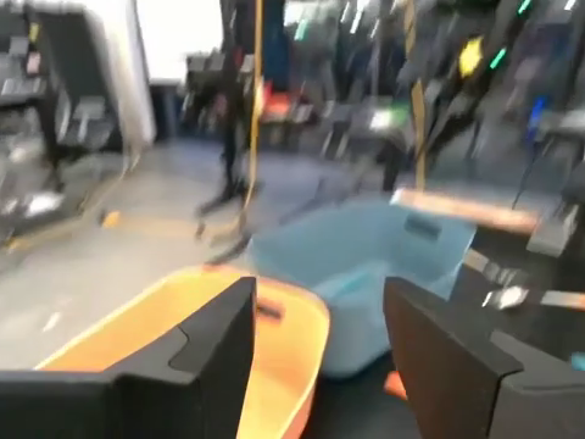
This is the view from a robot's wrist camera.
Compute the norm of the vector from the surface at (367,127) to the surface at (235,224).
Answer: 126 cm
Estimate the camera's range to the surface at (87,123).
Answer: 397 cm
Do you think the surface at (367,127) or the surface at (250,416) is closer to the camera?
Answer: the surface at (250,416)
Quick one: how much further out is the surface at (315,189) than the surface at (508,51)?
Answer: 324 cm
Now find how far the surface at (273,393) is from the surface at (250,416).
Answer: 3 cm
